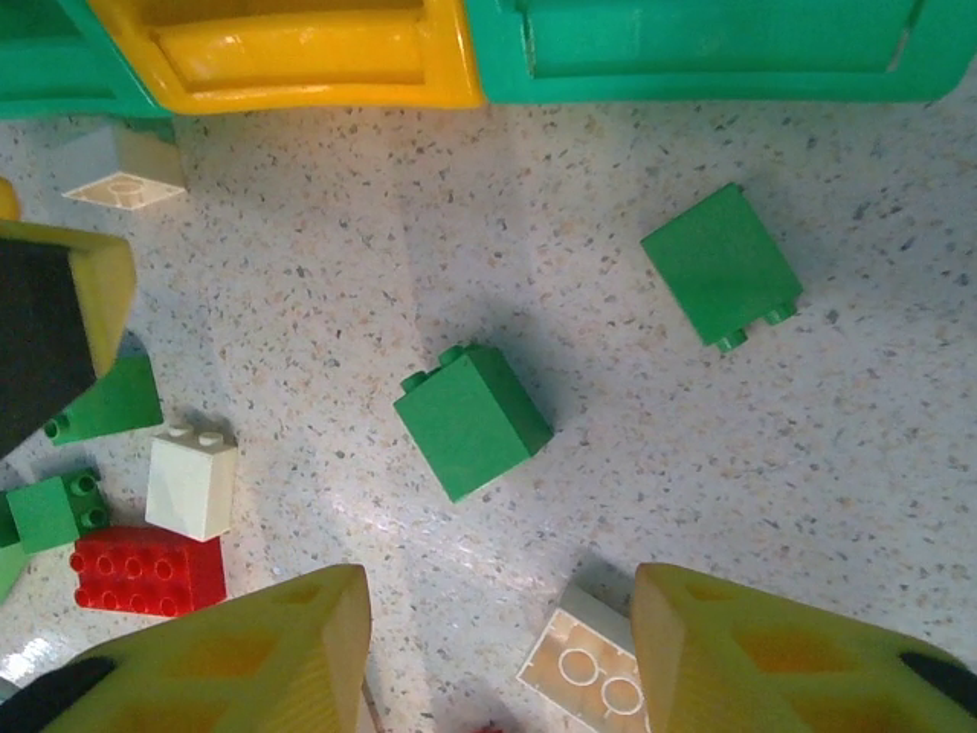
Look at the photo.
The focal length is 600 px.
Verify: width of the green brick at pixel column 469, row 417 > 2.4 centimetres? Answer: yes
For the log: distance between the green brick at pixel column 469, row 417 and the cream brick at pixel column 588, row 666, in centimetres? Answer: It's about 9.1 centimetres.
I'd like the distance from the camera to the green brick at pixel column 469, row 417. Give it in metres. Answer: It's about 0.187 metres away.
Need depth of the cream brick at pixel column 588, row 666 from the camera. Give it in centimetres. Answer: About 19.4 centimetres.
